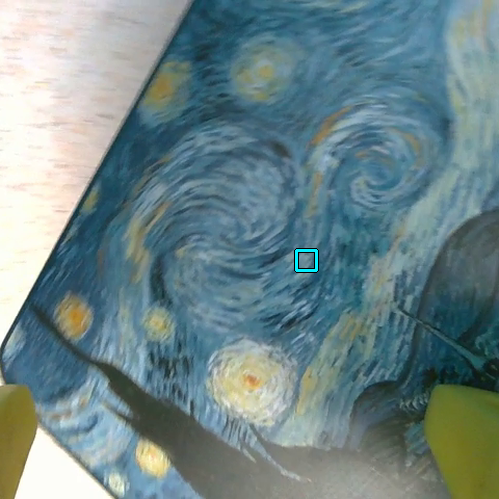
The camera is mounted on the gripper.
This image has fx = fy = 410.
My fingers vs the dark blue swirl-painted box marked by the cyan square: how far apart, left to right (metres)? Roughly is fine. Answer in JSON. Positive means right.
{"right_m": 0.02}

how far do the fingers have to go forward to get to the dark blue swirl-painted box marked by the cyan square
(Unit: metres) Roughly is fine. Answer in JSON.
{"estimate_m": 0.02}

